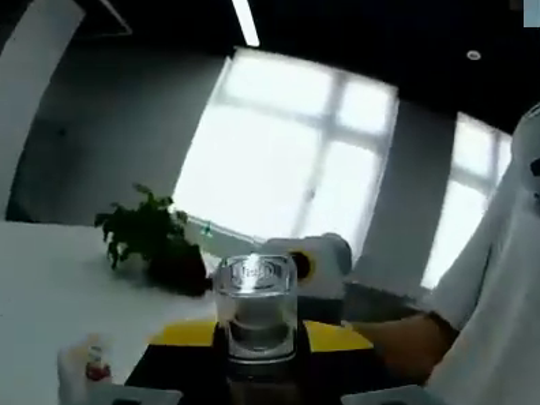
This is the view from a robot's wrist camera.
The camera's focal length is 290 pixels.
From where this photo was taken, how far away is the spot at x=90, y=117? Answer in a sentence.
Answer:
The spot at x=90, y=117 sits about 2.75 metres away.
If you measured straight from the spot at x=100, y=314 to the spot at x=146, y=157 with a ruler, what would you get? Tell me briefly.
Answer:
roughly 2.30 metres
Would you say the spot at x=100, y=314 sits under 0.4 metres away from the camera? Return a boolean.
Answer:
false
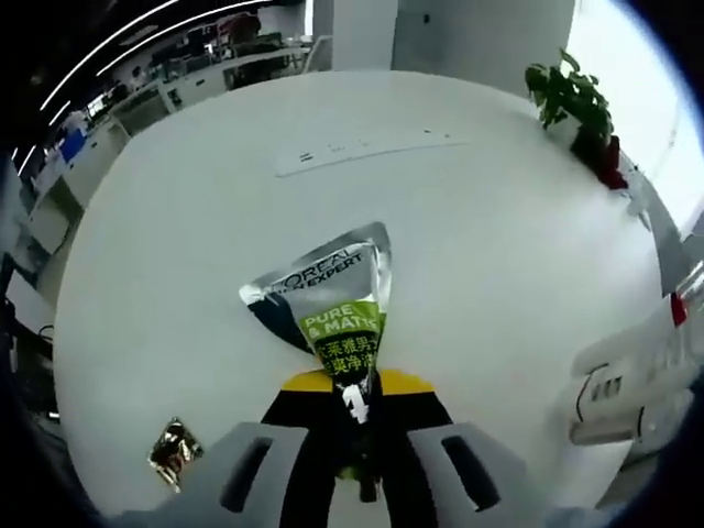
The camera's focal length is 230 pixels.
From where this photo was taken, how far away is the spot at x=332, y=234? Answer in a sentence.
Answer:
The spot at x=332, y=234 sits about 0.19 metres away.
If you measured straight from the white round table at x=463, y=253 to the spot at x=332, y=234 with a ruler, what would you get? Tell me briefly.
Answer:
roughly 0.12 metres
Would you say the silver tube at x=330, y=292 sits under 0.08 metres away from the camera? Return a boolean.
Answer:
false
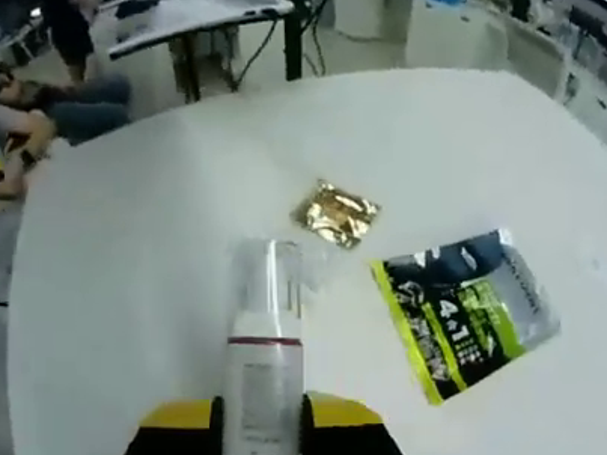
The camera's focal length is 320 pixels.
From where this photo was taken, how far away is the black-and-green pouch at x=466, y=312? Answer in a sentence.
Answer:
The black-and-green pouch at x=466, y=312 sits about 0.22 metres away.
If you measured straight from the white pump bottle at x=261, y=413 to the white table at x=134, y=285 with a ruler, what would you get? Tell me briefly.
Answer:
roughly 0.18 metres
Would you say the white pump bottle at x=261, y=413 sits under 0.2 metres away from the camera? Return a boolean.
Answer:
true
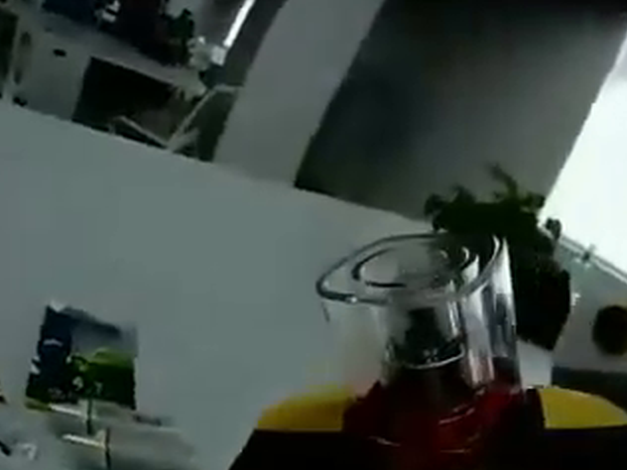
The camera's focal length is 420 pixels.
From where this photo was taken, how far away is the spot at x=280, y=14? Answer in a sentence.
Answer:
The spot at x=280, y=14 sits about 2.59 metres away.
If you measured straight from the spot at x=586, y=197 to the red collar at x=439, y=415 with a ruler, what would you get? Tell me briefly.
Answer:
roughly 2.60 metres
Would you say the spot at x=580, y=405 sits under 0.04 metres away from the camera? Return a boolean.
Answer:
false
